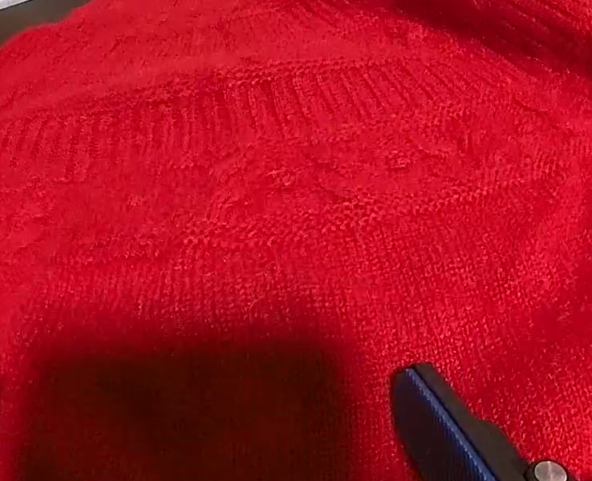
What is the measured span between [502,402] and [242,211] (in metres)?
0.092

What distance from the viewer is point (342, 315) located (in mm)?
126

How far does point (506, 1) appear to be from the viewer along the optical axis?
182 millimetres

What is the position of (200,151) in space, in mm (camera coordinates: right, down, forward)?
(-33, -31, 170)

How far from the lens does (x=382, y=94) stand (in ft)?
0.596

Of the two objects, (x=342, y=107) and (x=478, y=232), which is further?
(x=342, y=107)

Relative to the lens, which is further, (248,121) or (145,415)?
(248,121)

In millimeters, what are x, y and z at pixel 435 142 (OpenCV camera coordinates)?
(50, -33, 167)

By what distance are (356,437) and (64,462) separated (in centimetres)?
6.9

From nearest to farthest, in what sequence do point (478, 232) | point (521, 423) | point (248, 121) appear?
point (521, 423) < point (478, 232) < point (248, 121)

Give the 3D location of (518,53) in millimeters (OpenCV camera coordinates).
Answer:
(100, -77, 189)

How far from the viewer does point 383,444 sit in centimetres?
10.7

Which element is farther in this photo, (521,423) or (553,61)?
(553,61)

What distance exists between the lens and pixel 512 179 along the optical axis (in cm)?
15.3

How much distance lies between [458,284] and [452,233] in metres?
0.018

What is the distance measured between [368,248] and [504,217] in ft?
0.151

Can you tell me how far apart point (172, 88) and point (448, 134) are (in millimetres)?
108

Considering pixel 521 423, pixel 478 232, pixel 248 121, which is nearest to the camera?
pixel 521 423

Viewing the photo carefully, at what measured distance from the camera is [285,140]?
0.169 m

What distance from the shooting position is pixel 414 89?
0.184 m

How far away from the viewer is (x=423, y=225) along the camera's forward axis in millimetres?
144

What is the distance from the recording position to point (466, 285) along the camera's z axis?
130 mm

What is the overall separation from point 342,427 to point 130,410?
51mm
